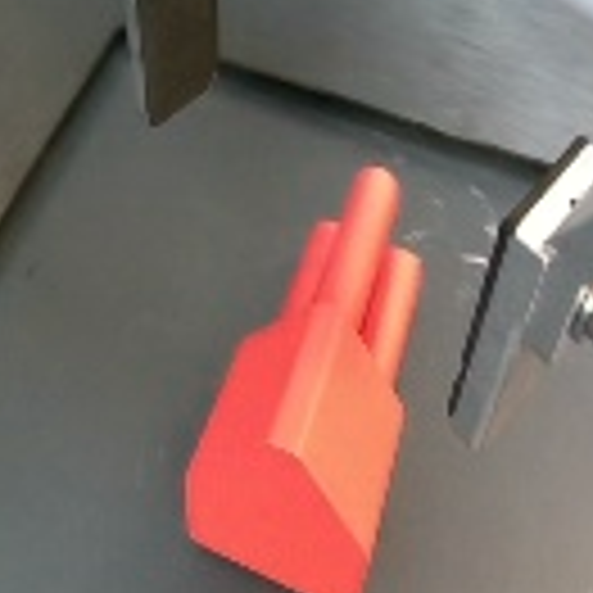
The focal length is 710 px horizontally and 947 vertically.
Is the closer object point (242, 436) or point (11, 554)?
point (242, 436)

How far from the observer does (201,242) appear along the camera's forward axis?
275 mm

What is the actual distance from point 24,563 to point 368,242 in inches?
5.07

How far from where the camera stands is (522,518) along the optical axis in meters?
0.225

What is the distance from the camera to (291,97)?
1.054ft

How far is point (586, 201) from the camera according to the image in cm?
10.8

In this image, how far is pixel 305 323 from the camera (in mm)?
197

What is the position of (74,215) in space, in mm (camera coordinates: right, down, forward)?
(-87, -24, 278)

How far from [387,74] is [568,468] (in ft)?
0.467

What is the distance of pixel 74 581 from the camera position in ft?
0.671

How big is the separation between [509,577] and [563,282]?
0.412 ft

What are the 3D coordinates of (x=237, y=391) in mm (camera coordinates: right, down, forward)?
(-17, 20, 200)

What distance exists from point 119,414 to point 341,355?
8.5cm

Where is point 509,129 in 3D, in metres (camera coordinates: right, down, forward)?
(0.086, -0.051, 0.297)

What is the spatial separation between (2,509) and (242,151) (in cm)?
14.7

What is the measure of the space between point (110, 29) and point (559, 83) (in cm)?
19.2

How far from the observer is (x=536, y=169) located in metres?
0.304

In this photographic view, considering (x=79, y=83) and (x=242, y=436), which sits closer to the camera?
(x=242, y=436)

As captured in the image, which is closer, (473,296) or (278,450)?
(278,450)

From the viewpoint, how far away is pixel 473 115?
299mm

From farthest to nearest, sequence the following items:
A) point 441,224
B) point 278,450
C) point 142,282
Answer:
point 441,224 → point 142,282 → point 278,450

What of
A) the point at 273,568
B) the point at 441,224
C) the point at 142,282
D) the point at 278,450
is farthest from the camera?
the point at 441,224

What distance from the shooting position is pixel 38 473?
221 millimetres
